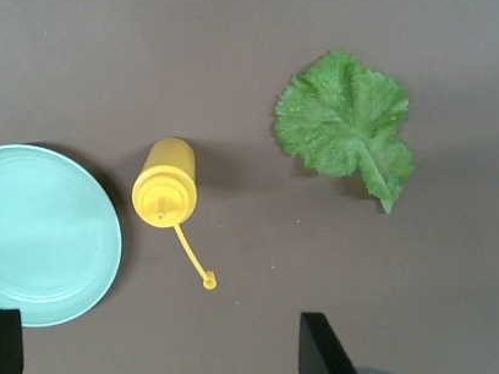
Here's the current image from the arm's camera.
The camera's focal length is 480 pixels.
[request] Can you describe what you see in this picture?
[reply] A green lettuce leaf, a yellow squeeze bottle and a light turquoise plate are spread out on a plain grey-brown surface, with dark gripper fingers at the bottom edge.
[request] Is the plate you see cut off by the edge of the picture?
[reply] Yes, on the left side.
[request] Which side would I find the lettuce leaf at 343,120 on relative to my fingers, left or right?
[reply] right
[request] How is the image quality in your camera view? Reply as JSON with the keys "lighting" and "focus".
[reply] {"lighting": "fairly even, with soft shadows", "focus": "slightly soft but objects are recognizable"}
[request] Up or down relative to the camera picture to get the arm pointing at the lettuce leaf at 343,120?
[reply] up
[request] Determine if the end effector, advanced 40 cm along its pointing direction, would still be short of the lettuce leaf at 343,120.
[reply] nope
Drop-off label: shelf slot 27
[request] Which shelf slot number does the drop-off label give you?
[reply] The label gives shelf slot 27.
